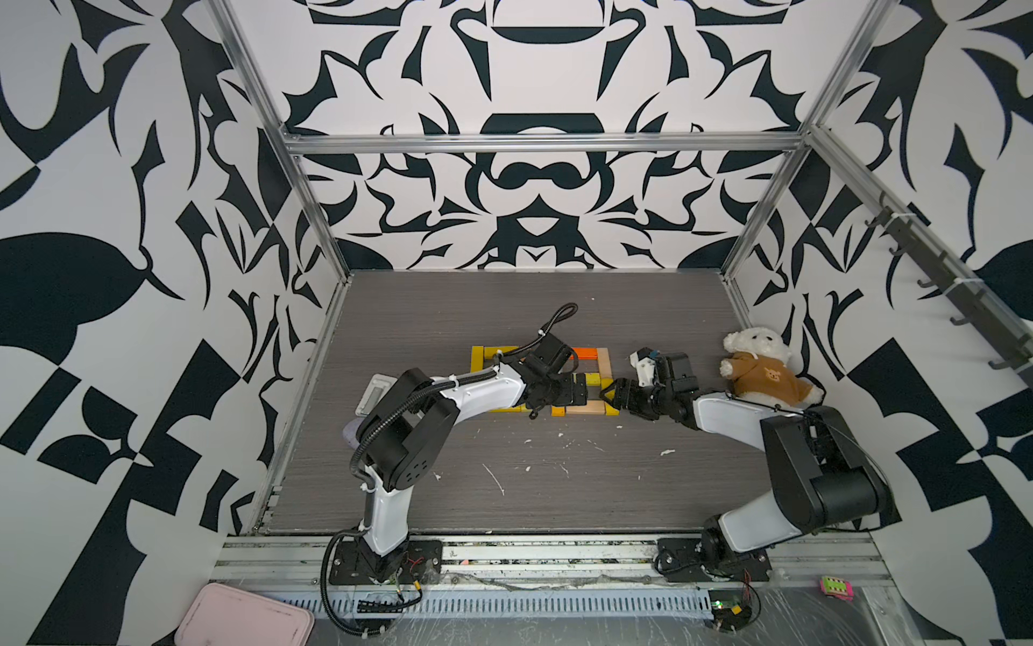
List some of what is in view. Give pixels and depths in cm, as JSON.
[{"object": "green circuit board", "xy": [731, 609], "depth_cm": 71.8}, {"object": "pink small device", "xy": [839, 588], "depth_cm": 70.8}, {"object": "white cable duct", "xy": [429, 604], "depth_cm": 71.6}, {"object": "white teddy bear brown shirt", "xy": [757, 362], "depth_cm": 94.3}]
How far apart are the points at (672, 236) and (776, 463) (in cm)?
81.9
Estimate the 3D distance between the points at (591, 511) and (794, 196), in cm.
88.7
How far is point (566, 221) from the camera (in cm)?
114.5
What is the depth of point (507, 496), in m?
0.84
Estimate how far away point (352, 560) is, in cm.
74.9
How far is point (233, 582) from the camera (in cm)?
73.8
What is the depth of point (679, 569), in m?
0.72
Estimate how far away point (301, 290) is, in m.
1.06
